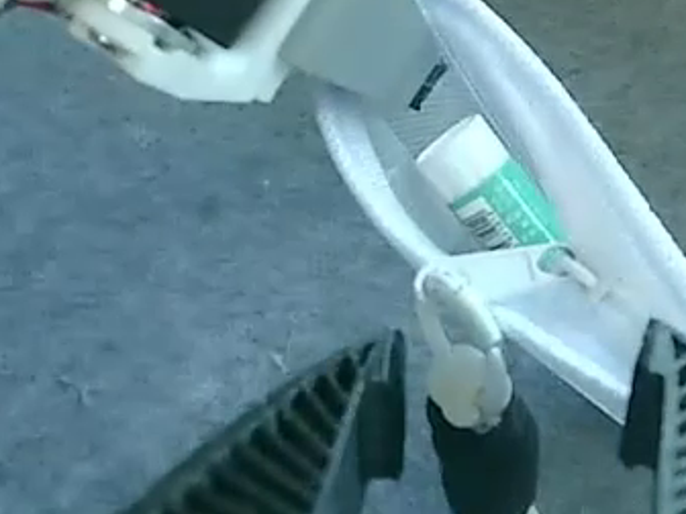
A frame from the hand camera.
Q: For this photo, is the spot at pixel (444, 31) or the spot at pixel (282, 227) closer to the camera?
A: spot at pixel (444, 31)
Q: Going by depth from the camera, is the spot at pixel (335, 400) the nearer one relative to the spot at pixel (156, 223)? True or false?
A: True.
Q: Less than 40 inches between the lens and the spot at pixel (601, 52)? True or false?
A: True.
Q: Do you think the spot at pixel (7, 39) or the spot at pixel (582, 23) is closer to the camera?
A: spot at pixel (582, 23)
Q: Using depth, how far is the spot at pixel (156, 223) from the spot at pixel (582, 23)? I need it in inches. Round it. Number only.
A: 10
